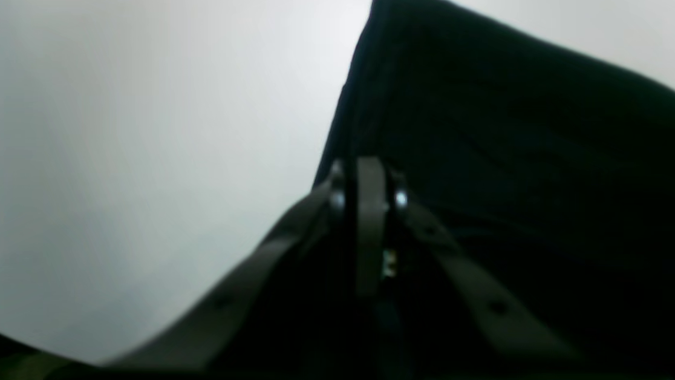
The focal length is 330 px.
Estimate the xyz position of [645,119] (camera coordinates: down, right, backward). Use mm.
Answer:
(-37, 162, -162)

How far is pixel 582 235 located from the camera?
151 mm

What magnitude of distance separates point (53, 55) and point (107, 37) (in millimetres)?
27

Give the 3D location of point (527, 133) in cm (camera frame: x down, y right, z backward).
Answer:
(-2.9, 9.6, -16.0)

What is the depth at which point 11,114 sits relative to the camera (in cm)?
16.3

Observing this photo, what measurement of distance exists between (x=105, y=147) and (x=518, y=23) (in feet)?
0.694

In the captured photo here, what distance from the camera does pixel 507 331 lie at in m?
0.055

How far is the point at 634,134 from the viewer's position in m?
0.162

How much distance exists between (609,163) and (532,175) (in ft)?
0.155

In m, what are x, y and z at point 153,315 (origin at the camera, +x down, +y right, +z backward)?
(0.058, -0.085, -0.156)

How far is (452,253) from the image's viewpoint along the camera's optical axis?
7.8 centimetres

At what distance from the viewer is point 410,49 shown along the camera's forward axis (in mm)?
163

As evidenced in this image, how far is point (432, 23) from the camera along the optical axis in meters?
0.164

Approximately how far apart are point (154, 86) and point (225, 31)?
42mm

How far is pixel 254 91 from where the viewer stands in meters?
0.161

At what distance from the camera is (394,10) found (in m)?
0.163

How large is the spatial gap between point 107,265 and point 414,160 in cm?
15.1

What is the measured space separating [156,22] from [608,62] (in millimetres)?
229
